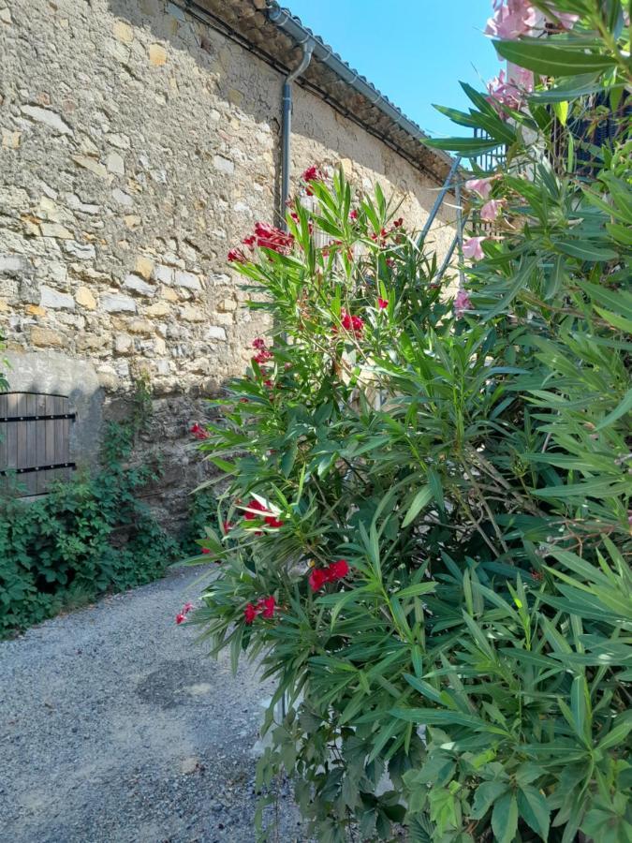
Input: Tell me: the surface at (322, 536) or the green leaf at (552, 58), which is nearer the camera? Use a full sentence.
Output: When the surface at (322, 536) and the green leaf at (552, 58) are compared by distance to the camera, the closer is the green leaf at (552, 58).
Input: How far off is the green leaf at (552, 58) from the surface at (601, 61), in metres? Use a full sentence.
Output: The actual distance between the surface at (601, 61) and the green leaf at (552, 58) is close to 0.06 m.
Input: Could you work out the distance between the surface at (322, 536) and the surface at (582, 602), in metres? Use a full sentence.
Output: The straight-line distance between the surface at (322, 536) and the surface at (582, 602) is 0.51 m.
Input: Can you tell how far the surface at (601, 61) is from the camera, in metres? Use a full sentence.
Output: The estimated depth of the surface at (601, 61) from the camera is 1.06 m.
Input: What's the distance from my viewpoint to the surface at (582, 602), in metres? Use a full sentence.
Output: From the look of it, the surface at (582, 602) is 1.20 m from the camera.
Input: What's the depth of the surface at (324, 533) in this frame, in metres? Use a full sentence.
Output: Relative to the camera, the surface at (324, 533) sits at a depth of 1.59 m.
